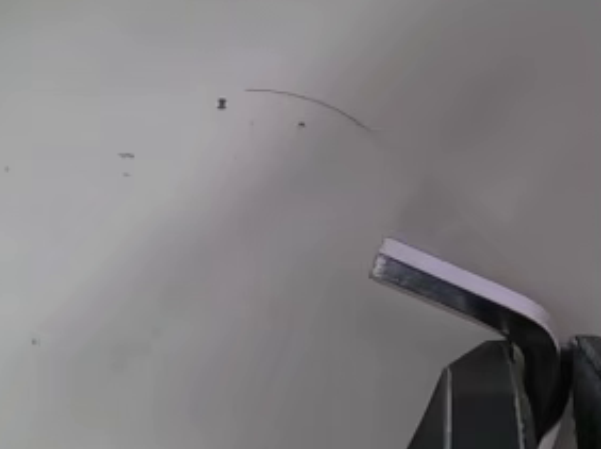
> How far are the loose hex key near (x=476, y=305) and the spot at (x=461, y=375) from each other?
A string stretched from the loose hex key near (x=476, y=305) to the spot at (x=461, y=375) would measure 20 mm.
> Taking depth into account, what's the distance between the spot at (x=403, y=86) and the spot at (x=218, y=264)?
The distance of the spot at (x=403, y=86) from the spot at (x=218, y=264) is about 32 mm.
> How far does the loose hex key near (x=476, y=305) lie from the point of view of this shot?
The camera's distance to the loose hex key near (x=476, y=305) comes out to 98 mm.
